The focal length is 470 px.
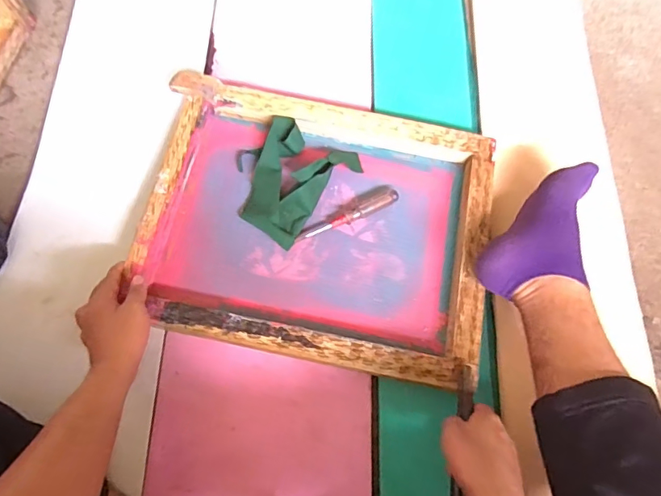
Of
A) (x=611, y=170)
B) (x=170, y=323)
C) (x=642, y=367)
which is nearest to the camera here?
(x=170, y=323)

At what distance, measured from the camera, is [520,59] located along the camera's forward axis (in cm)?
81.2

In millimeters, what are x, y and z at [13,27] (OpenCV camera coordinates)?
(-499, -346, 702)

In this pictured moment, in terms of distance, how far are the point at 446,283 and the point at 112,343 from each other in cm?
43.7

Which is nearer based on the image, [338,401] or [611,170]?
[338,401]

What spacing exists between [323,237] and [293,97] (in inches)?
9.06

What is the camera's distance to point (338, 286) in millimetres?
652

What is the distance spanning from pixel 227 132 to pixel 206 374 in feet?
1.159

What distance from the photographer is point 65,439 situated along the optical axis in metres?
0.417

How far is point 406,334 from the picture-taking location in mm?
649

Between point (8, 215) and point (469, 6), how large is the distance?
0.813 m

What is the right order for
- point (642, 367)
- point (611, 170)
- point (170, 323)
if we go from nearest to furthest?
point (170, 323), point (642, 367), point (611, 170)

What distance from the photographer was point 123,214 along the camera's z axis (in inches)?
25.86

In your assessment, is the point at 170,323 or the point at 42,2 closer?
the point at 170,323

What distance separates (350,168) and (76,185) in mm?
402

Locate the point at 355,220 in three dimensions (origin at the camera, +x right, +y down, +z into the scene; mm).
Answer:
(35, -39, 676)

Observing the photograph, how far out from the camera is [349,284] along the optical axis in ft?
2.146

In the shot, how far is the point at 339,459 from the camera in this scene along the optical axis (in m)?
0.578

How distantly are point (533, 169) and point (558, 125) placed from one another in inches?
4.26

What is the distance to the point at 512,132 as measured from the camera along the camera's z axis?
2.459 ft

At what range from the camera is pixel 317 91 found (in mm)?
761

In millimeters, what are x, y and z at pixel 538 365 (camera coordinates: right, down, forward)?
(235, 133, 553)

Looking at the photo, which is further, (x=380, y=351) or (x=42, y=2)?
(x=42, y=2)
